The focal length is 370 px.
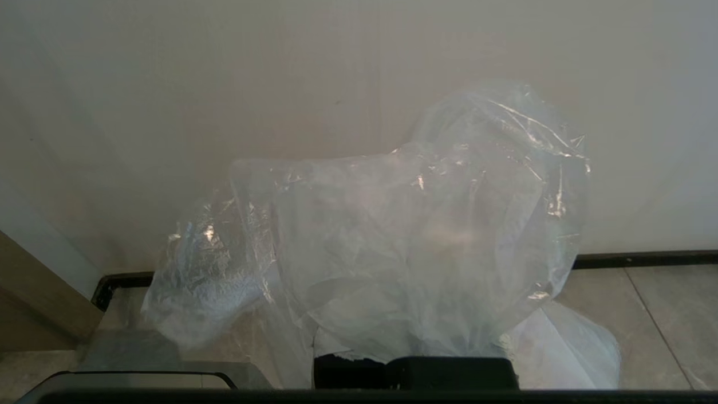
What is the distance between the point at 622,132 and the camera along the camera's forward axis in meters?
0.589

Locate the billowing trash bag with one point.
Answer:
(429, 236)

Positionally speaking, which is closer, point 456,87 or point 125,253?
point 456,87

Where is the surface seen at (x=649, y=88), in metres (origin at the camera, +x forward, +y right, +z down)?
(0.531, 0.420, -0.164)

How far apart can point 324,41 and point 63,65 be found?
34.6 centimetres

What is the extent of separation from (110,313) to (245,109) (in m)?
0.636

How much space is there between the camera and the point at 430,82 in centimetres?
51.7

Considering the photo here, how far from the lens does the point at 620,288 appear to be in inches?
31.71

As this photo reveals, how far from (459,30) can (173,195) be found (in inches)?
21.50

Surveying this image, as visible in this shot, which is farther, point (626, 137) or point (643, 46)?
point (626, 137)

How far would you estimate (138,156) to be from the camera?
603 mm

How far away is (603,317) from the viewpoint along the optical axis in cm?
76.4

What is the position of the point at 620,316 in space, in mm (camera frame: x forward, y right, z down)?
(764, 545, 238)

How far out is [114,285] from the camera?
876 millimetres

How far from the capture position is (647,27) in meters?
0.466

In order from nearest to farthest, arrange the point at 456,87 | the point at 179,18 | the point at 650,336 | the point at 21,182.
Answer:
the point at 179,18
the point at 456,87
the point at 21,182
the point at 650,336

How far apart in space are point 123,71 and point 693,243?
1157mm

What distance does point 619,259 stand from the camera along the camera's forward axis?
0.846 meters
